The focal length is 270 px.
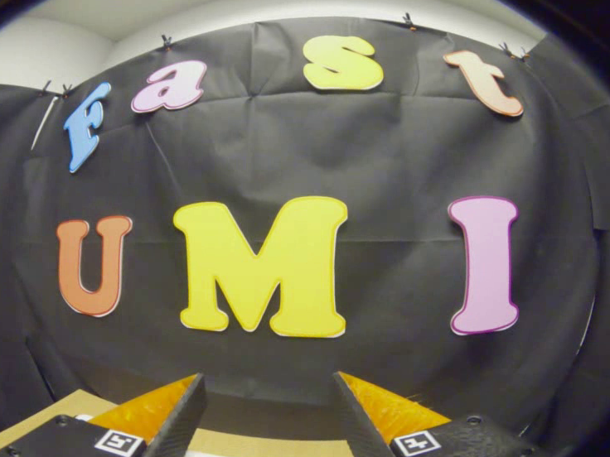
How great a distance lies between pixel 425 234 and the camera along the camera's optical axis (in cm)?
47.0

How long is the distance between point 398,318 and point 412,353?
0.092m

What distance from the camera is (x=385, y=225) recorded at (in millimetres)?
485

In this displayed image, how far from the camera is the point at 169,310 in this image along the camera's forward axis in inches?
20.04

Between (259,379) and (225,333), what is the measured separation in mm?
141

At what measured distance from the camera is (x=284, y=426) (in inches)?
18.37

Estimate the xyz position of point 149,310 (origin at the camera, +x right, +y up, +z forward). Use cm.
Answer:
(-36.1, -20.7, 50.9)

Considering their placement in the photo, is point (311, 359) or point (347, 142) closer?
point (311, 359)

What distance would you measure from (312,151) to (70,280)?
2.480 feet

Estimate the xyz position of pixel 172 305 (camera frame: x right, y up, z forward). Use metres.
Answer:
(-0.293, -0.190, 0.510)

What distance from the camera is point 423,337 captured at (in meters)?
0.437

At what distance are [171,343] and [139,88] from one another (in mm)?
845

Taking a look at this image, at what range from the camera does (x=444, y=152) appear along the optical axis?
0.484 meters

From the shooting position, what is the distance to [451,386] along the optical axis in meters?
0.421

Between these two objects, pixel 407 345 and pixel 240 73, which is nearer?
pixel 407 345

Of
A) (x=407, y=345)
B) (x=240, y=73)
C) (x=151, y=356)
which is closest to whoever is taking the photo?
(x=407, y=345)

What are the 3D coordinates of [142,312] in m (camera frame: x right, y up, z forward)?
(-0.382, -0.216, 0.508)

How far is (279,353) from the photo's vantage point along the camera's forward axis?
1.569 ft

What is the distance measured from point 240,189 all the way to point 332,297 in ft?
0.992

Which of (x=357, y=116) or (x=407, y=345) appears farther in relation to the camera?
(x=357, y=116)

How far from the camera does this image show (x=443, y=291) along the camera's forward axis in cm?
44.1

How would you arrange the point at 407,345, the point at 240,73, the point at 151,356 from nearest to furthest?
the point at 407,345, the point at 151,356, the point at 240,73

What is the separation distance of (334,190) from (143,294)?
0.500 meters
